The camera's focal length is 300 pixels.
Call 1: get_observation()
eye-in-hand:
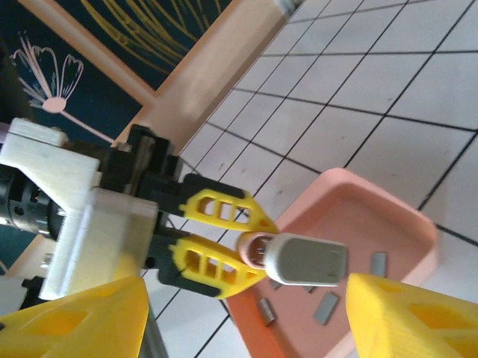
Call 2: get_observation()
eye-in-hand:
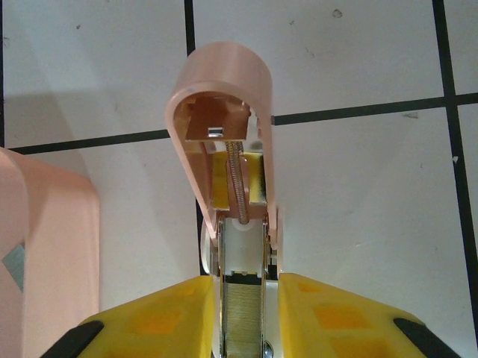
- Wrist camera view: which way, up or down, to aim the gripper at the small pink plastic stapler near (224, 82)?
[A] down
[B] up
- B
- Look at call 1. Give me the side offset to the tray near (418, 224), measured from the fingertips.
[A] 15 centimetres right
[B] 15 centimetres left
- A
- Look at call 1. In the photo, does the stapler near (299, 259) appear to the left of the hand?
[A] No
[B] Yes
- A
